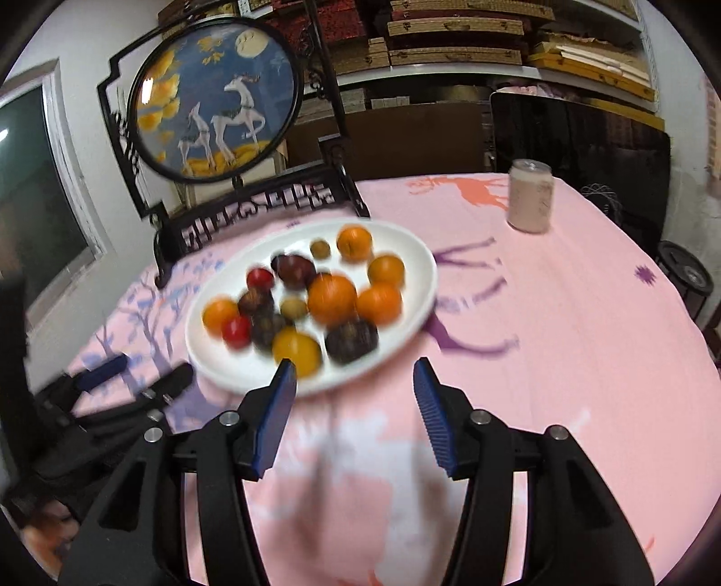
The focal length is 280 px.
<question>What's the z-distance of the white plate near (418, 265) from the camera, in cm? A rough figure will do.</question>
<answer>The white plate near (418, 265) is at a depth of 26 cm.</answer>
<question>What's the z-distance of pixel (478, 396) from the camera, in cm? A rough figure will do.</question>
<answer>Pixel (478, 396) is at a depth of 17 cm.</answer>
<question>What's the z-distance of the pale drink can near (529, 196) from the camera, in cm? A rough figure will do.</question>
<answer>The pale drink can near (529, 196) is at a depth of 29 cm.</answer>
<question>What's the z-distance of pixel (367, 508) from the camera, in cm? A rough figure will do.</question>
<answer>Pixel (367, 508) is at a depth of 13 cm.</answer>
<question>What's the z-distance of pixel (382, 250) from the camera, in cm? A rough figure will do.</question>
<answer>Pixel (382, 250) is at a depth of 31 cm.</answer>
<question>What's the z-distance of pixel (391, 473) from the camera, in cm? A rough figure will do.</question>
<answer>Pixel (391, 473) is at a depth of 15 cm.</answer>
